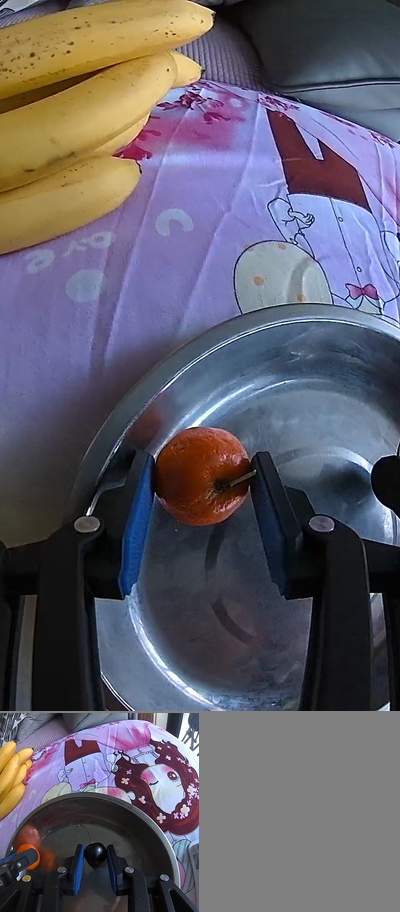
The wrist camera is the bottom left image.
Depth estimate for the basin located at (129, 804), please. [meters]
0.125 m

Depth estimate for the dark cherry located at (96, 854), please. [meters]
0.112 m

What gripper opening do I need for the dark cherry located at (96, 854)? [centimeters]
2.4 cm

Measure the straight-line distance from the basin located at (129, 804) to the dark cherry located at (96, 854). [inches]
2.5 in

